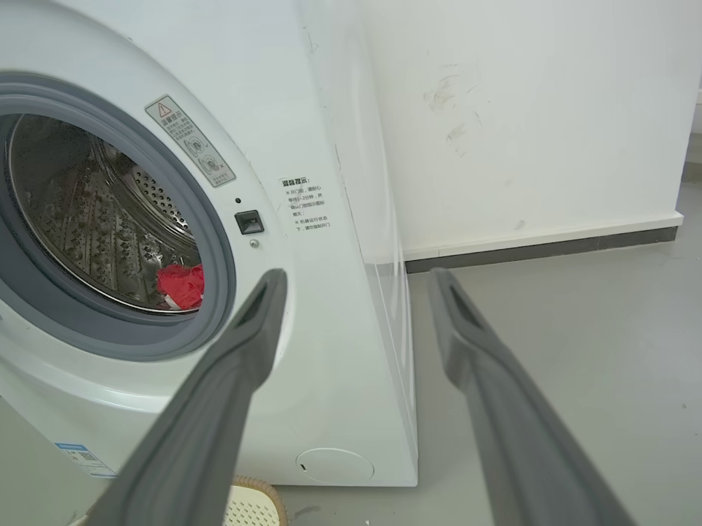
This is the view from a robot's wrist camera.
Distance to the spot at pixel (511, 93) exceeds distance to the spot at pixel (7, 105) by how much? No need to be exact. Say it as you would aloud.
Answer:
Forty-five centimetres.
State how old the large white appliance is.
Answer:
I can't tell its age from the photo.
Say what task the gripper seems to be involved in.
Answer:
Loading or unloading laundry
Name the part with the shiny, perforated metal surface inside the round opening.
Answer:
Washing machine drum
